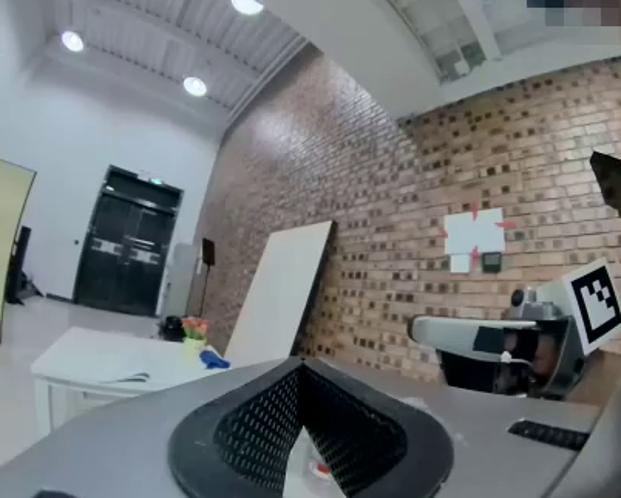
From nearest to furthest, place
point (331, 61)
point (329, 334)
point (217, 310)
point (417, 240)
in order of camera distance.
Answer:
point (417, 240)
point (329, 334)
point (331, 61)
point (217, 310)

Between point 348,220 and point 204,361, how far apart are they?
1.33m

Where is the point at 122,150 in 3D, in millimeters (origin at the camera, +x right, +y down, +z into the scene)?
(-4555, -2389, 4437)

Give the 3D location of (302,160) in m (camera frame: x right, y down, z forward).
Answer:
(-0.089, -0.988, 2.484)

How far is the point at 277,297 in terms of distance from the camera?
6.076ft

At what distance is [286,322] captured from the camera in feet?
5.37

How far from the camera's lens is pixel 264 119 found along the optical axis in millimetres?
3811

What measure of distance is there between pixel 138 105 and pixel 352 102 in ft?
19.48

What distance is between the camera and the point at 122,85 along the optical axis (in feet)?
13.79

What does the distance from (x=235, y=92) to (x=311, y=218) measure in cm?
560.2

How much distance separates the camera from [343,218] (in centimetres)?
179.4

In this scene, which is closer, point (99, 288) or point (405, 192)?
point (405, 192)

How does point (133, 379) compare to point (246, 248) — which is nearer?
point (133, 379)

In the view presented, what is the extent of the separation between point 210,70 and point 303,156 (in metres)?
4.76

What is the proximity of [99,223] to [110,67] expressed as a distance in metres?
4.14

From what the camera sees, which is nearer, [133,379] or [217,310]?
[133,379]

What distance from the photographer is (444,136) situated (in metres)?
1.28

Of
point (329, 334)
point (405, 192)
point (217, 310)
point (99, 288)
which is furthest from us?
point (99, 288)

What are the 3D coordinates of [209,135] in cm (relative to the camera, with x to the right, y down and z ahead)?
(-290.1, -328.9, 596.2)

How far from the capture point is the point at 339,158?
200.8 centimetres

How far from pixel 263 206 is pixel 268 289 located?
1.29 m

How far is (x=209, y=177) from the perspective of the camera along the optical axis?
19.793ft

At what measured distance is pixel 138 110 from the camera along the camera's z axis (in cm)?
457.6
